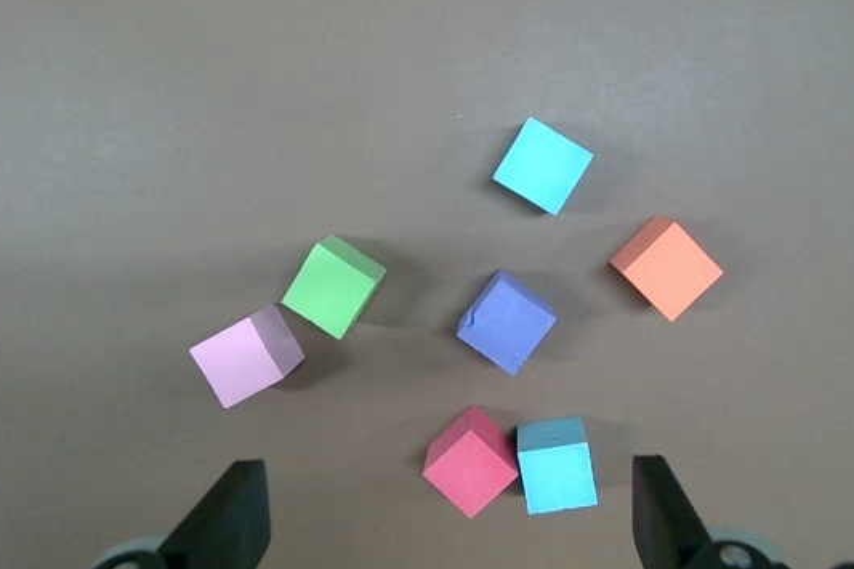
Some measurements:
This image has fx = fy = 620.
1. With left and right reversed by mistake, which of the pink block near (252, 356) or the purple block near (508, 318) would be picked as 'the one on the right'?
The pink block
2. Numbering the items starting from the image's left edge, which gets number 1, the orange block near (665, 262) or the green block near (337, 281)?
The green block
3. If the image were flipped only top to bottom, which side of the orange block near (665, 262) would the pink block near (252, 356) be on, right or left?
Left
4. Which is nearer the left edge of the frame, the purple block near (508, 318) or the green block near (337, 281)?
The green block
